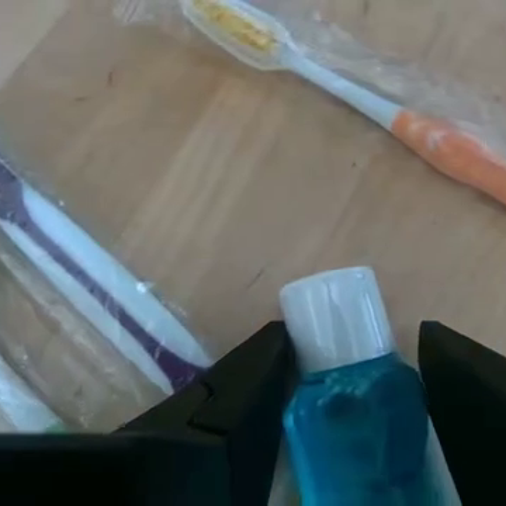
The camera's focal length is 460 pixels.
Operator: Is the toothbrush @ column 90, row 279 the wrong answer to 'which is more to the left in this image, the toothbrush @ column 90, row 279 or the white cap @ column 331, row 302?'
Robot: no
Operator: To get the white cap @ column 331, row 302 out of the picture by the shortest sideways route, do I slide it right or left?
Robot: right
